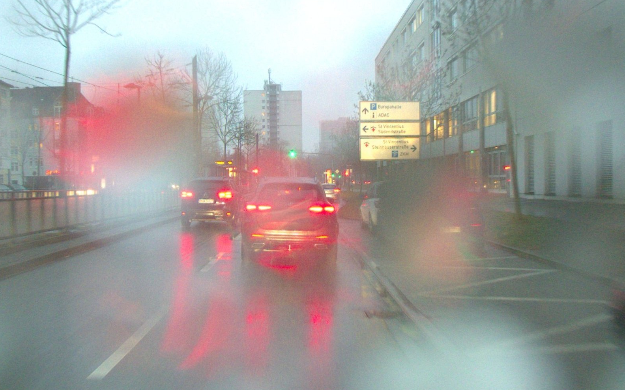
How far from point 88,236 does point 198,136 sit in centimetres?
2121

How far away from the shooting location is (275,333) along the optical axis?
36.3ft

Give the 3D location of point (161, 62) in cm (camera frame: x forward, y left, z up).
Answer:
(3007, 720, 604)

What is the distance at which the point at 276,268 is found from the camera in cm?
1130

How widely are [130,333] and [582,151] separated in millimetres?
25113

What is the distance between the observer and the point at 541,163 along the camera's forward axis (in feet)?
106

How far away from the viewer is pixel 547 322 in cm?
699

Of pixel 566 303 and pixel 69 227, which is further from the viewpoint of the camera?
pixel 69 227

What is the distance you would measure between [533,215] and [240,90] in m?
26.4

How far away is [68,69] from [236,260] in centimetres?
821

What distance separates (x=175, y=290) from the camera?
9.23 m

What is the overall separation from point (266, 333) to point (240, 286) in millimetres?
893

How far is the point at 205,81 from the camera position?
4180 cm

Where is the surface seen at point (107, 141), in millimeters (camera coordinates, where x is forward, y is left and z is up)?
(54797, 17851, 4467)

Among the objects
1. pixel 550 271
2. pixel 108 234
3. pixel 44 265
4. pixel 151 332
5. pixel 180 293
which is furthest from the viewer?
pixel 108 234

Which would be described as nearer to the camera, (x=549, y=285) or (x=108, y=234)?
(x=549, y=285)

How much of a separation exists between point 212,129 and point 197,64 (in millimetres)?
14140

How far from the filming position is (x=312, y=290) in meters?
11.3

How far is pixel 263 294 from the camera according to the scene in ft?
36.5

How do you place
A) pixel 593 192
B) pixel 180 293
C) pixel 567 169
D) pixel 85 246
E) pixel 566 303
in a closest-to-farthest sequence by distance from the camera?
pixel 566 303 → pixel 180 293 → pixel 85 246 → pixel 593 192 → pixel 567 169

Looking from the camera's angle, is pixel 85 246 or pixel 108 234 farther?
pixel 108 234

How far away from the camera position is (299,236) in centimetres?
1131

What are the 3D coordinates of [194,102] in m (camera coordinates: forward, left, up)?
(36.28, 6.79, 5.05)
